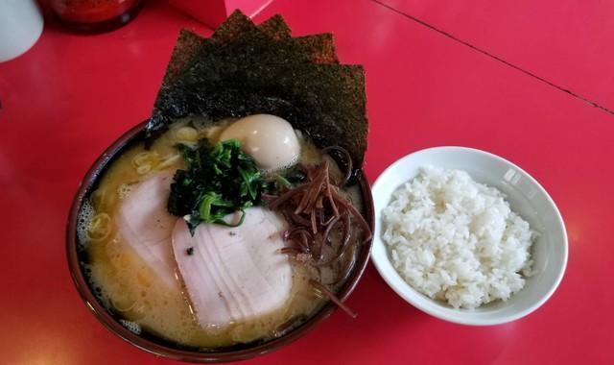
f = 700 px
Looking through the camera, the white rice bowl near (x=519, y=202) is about 0.471 m away.
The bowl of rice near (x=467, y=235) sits 0.452 m from the camera.
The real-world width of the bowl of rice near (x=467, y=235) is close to 0.134 m.
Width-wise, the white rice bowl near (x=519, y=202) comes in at 0.136 m.
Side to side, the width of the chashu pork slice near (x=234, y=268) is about 0.062 m.
